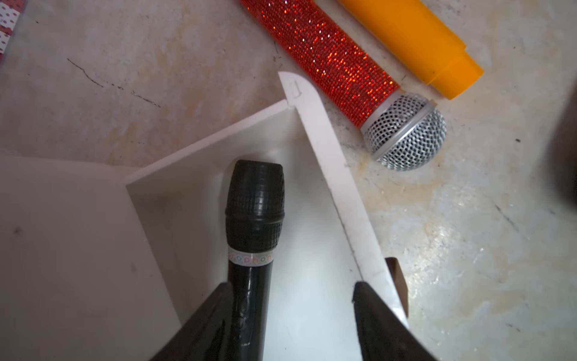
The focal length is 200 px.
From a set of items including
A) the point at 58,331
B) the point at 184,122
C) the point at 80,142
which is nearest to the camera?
the point at 58,331

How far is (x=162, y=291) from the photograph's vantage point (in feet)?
0.383

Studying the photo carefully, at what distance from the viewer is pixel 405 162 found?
0.135m

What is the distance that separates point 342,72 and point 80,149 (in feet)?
0.981

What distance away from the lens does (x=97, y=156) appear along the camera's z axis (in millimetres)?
231

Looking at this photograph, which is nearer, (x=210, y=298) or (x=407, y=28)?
(x=210, y=298)

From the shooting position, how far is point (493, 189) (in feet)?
0.509

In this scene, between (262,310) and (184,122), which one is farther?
(184,122)

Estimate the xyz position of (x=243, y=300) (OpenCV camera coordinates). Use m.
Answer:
(-0.034, 0.082, 0.146)

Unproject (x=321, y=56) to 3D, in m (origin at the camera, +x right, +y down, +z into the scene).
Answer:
(0.022, -0.086, 0.152)

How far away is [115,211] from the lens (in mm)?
112

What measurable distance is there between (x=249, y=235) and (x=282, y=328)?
0.103 meters

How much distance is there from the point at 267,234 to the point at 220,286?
0.057m

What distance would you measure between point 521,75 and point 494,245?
0.122m

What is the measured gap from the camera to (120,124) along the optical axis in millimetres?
225

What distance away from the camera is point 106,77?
23.0 centimetres

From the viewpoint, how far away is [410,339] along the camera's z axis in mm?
62
